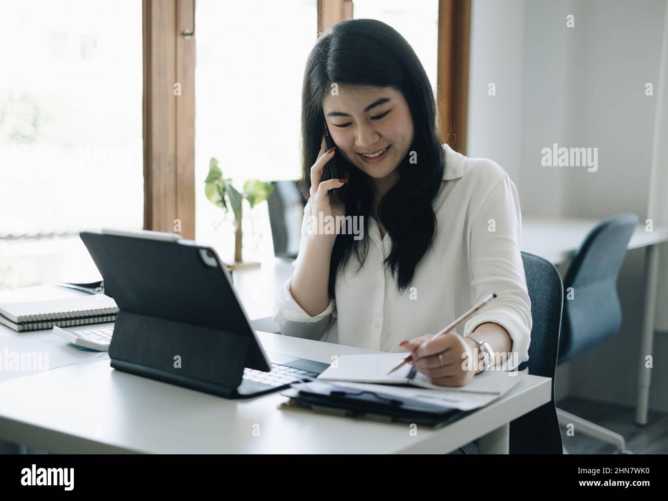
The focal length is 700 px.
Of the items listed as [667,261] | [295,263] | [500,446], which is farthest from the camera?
[667,261]

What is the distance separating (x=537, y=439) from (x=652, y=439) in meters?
1.66

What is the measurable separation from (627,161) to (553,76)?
0.50 meters

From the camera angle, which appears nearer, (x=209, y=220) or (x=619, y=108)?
(x=209, y=220)

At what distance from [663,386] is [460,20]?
70.2 inches

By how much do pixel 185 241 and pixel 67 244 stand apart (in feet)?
3.85

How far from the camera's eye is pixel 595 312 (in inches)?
93.1

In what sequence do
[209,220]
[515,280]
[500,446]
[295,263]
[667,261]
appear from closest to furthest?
1. [500,446]
2. [515,280]
3. [295,263]
4. [209,220]
5. [667,261]

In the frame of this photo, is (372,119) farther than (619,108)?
No

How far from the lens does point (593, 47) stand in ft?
10.1

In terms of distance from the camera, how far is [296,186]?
7.78 ft

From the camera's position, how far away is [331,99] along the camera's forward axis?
4.58 feet

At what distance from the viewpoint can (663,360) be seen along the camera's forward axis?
299 centimetres

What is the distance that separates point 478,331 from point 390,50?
0.58m

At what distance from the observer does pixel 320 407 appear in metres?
0.87

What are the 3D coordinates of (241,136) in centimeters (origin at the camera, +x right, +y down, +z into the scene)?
(-31, -38, 233)

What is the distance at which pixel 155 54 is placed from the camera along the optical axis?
6.48 feet

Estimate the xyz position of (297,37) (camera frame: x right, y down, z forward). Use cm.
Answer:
(-13, -75, 247)

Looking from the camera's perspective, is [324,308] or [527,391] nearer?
[527,391]

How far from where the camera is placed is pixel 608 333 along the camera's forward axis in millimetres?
2455

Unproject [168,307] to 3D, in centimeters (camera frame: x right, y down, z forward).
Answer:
(-24, 8, 100)

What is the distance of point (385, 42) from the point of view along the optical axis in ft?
4.48

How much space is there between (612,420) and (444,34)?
176cm
